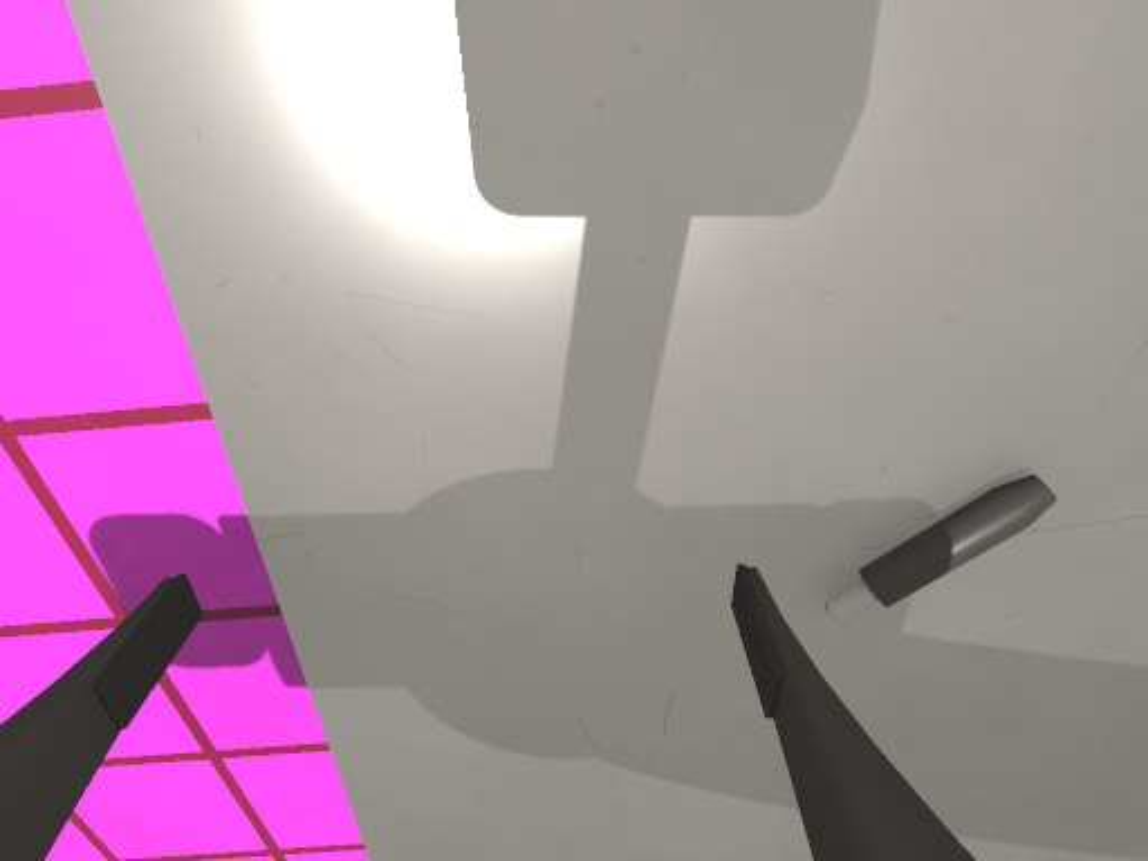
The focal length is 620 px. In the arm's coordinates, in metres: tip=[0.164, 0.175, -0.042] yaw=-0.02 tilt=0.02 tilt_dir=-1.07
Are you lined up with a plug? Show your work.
Plug: at (945, 545)
Where the gripper would land: (472, 543)
Error right in the picture ~ 0.098 m
Error up in the picture ~ 0.004 m
Picture right, in the arm's axes = (cos(yaw), sin(yaw)) = (cos(-0.02), sin(-0.02)) = (1.000, -0.020)
Picture up, in the arm's axes = (-sin(yaw), cos(yaw)) = (0.020, 1.000)
Move = error right * picture right + error up * picture up = 0.098 * (1.000, -0.020) + 0.004 * (0.020, 1.000) = (0.098, 0.002) m
Goal = tip + move = (0.164, 0.175) + (0.098, 0.002) = (0.262, 0.177) m
Distance to move = sqrt(0.098**2 + 0.002**2) = 0.098 m
Lined up (within 0.02 m)? 0.098 >= 0.02, so no
